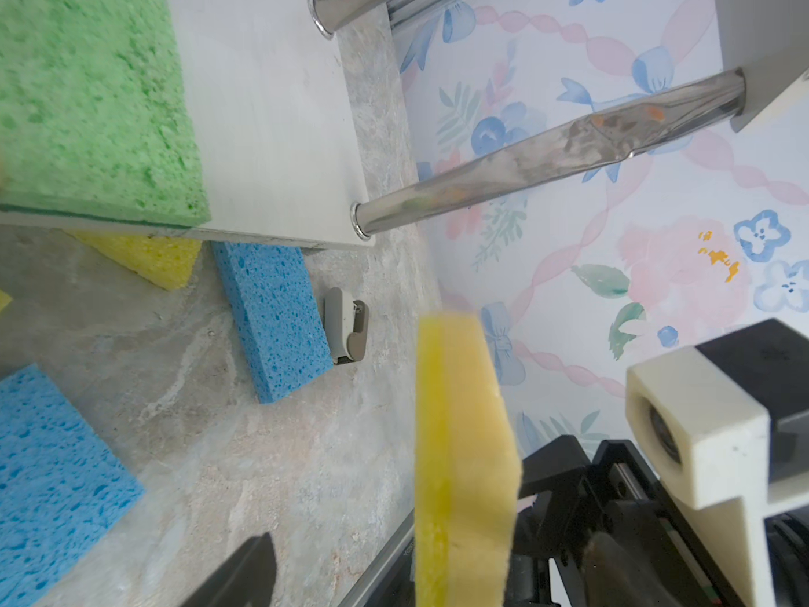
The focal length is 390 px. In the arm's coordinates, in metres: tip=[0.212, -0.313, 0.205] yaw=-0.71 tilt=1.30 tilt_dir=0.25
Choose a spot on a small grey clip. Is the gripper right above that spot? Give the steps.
Small grey clip: pixel (344, 325)
Where the gripper would land: (56, 541)
Offset right in the image ≈ 0.161 m
Offset up in the image ≈ 0.163 m
Image right, in the arm's axes = (cos(yaw), sin(yaw)) = (cos(-0.71), sin(-0.71)) = (0.758, -0.652)
Image up, in the arm's axes = (-sin(yaw), cos(yaw)) = (0.652, 0.758)
Move = offset right · image right + offset up · image up = 0.161 · (0.758, -0.652) + 0.163 · (0.652, 0.758) = (0.228, 0.019) m
Goal = tip + move = (0.212, -0.313) + (0.228, 0.019) = (0.440, -0.294) m
Length of the move = √(0.228² + 0.019²) = 0.229 m
Lined up (within 0.02 m)? 0.229 ≥ 0.02, so no
